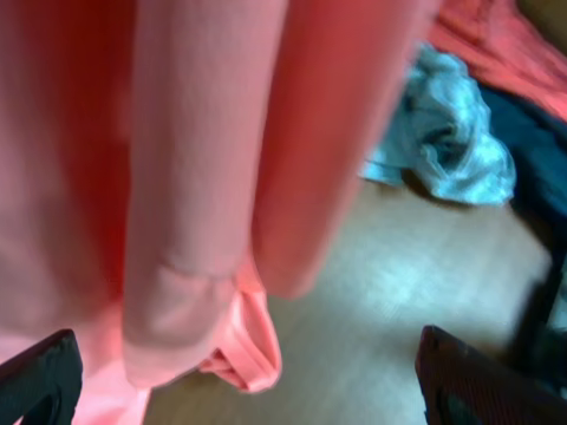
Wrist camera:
Question: Align with the pale grey-blue garment at x=441, y=143: left or right?
Answer: right

Question: Looking at this photo, what's the depth of the pale grey-blue garment at x=441, y=143?
Answer: 405 millimetres

